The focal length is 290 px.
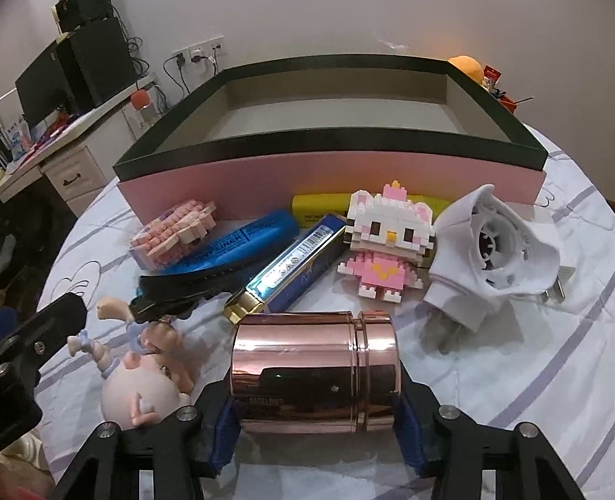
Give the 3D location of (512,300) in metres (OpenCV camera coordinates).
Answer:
(0.107, 0.023, 0.121)

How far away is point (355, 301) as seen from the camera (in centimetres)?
13.5

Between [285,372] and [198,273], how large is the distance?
6.3 centimetres

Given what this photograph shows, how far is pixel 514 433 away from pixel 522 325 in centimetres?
7.3

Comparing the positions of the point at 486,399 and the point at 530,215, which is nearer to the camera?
the point at 486,399

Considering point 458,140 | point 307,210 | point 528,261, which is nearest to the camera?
point 528,261

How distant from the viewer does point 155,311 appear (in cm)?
10.0

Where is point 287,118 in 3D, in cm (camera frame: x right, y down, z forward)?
(-2.2, -14.1, 28.5)

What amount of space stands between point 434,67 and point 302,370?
369 mm

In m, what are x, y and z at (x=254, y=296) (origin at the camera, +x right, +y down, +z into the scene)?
(-0.024, 0.020, 0.125)

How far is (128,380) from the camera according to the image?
84 millimetres

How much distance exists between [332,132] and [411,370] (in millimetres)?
119

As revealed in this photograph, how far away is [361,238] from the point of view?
126 mm

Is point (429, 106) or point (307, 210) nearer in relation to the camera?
point (307, 210)

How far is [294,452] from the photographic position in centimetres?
9.1

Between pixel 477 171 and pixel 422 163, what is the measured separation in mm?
33

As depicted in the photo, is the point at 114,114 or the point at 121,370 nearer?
the point at 121,370

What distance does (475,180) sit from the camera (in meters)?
0.139

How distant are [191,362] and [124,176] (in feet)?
0.444

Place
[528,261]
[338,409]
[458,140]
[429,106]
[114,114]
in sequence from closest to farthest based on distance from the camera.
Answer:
[338,409]
[528,261]
[458,140]
[429,106]
[114,114]

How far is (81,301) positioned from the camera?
101 mm

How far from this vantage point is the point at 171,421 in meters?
0.066

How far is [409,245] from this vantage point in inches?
4.84
